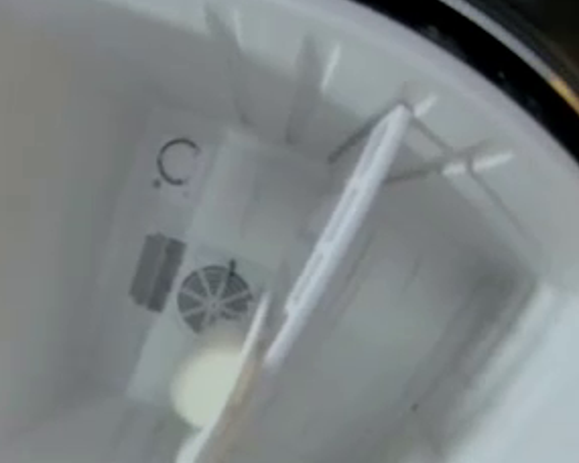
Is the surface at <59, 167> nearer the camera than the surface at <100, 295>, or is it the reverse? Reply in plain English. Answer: Of the surface at <59, 167> and the surface at <100, 295>, nearest the camera position is the surface at <59, 167>.
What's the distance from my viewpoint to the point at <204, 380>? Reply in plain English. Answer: Looking through the camera, the point at <204, 380> is about 170 mm away.
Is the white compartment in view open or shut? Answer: It is open.
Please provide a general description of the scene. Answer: The photo looks into a pale, smooth-walled compartment with ribs along its side. A thin white panel crosses the interior, and one wall carries a round vent, a rectangular grey grille and a circular marking. A rounded, cream-coloured object appears near the bottom of the view.
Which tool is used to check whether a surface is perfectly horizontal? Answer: A spirit level.
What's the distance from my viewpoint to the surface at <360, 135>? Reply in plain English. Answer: Looking through the camera, the surface at <360, 135> is about 193 mm away.
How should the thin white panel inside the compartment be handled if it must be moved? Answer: Grip its edge and move it gently.
